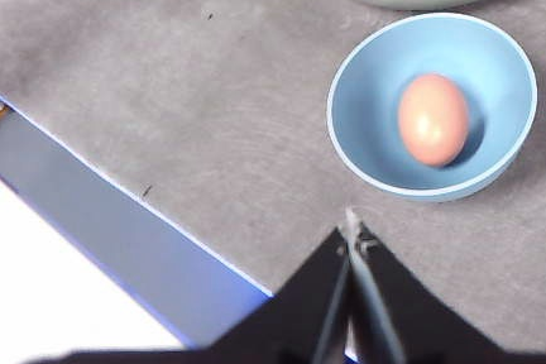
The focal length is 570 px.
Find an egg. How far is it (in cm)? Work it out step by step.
Location: (434, 111)
Opposite edges: (433, 73), (433, 166)
Size in the image = 166 − 73 = 93 px
True size ≈ 5.8 cm
Distance from the camera = focal length × true size / size in the image = 570 × 5.8 / 93 = 35.5 cm
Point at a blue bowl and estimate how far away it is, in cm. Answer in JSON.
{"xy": [461, 48], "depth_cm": 36.0}
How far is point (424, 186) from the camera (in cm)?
33.8
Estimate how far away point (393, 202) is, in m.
0.364
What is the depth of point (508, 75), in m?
0.343
